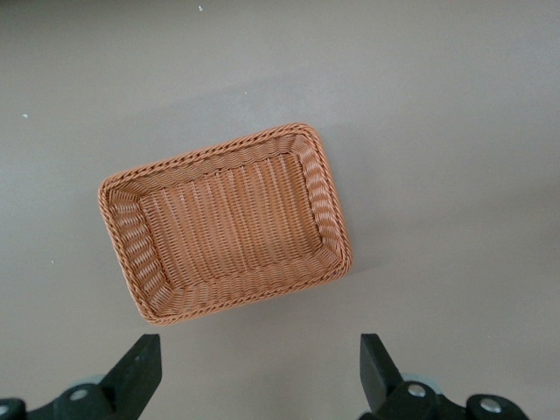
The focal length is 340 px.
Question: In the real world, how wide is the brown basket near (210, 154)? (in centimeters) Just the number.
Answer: 23.8

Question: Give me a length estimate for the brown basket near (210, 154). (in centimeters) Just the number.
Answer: 34.1

